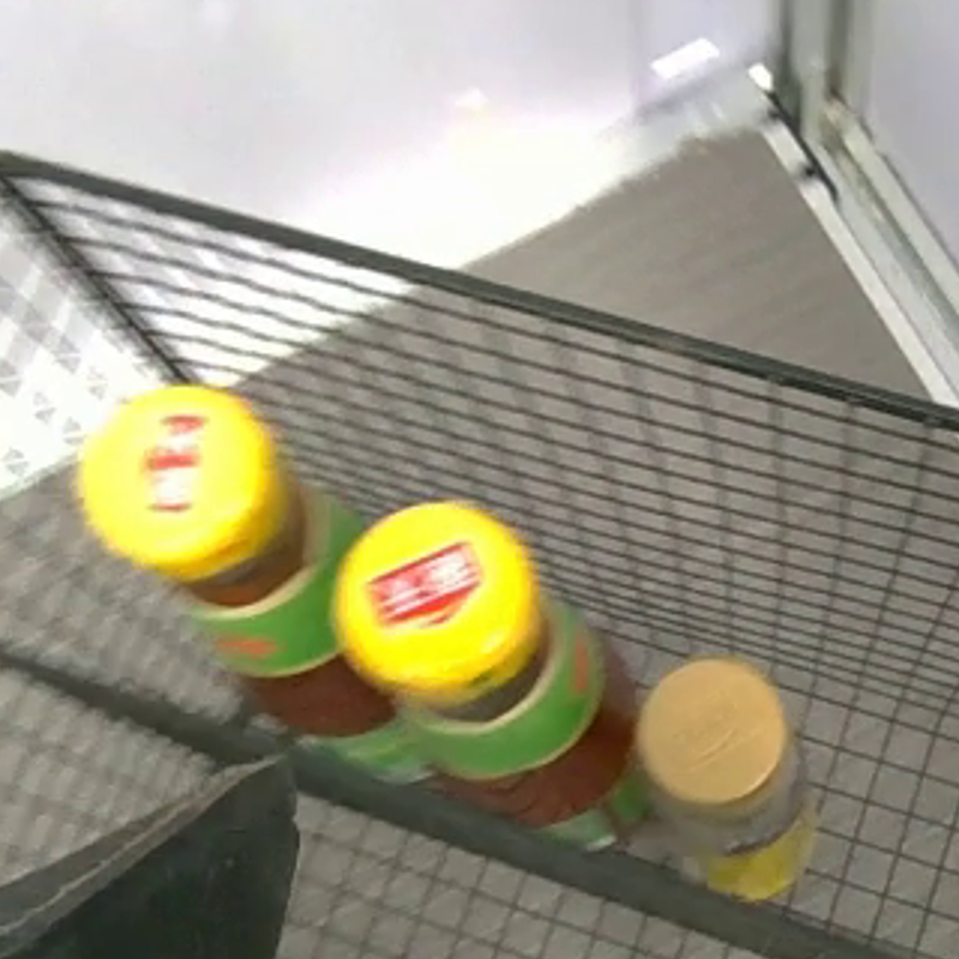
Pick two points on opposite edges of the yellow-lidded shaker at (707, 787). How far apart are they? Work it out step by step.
Actual size ≈ 2.9 cm
Endpoints: (654, 805), (799, 757)
Size in pixels = sqrt((799 - 654)^2 + (805 - 757)^2) = 153 px
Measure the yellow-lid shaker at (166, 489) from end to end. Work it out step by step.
Actual size ≈ 3.4 cm
Endpoints: (93, 527), (270, 438)
Size in pixels = sqrt((270 - 93)^2 + (527 - 438)^2) = 198 px
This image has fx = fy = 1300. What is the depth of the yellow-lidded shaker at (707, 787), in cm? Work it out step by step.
Depth = focal length * actual size / size in pixels = 1300 * 2.9 / 153 = 24.6 cm
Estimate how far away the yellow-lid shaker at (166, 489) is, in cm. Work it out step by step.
Depth = focal length * actual size / size in pixels = 1300 * 3.4 / 198 = 22.3 cm
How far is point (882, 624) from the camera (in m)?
0.444
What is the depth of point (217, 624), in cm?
25.3
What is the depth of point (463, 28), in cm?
43.6
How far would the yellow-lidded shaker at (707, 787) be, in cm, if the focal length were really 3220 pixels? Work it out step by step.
Depth = focal length * actual size / size in pixels = 3220 * 2.9 / 153 = 61.0 cm
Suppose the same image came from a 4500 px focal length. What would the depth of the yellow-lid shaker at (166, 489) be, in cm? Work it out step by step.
Depth = focal length * actual size / size in pixels = 4500 * 3.4 / 198 = 77.3 cm
